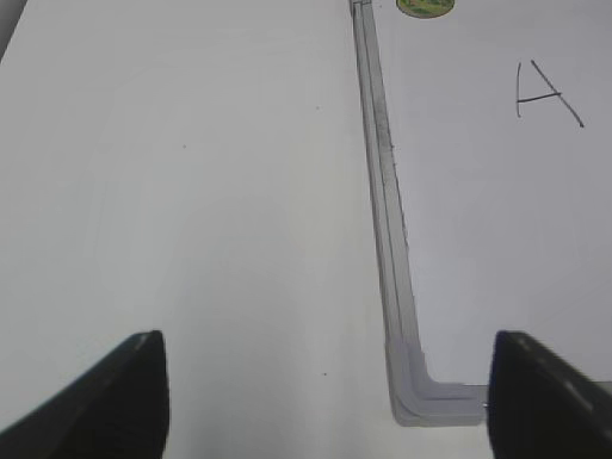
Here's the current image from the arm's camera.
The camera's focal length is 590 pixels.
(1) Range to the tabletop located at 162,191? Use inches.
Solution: The estimated depth of the tabletop located at 162,191 from the camera is 18.2 inches.
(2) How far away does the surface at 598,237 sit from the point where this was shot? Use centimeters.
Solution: From the viewpoint of this photo, the surface at 598,237 is 40.8 centimeters away.
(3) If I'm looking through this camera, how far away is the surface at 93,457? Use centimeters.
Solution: The estimated depth of the surface at 93,457 from the camera is 8.7 centimeters.
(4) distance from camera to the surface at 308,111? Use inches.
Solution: The distance from the camera to the surface at 308,111 is 19.9 inches.
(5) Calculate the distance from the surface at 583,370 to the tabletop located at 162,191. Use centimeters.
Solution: The tabletop located at 162,191 lies at a distance from the surface at 583,370 of about 32.0 centimeters.
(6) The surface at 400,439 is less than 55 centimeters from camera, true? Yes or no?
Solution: Yes
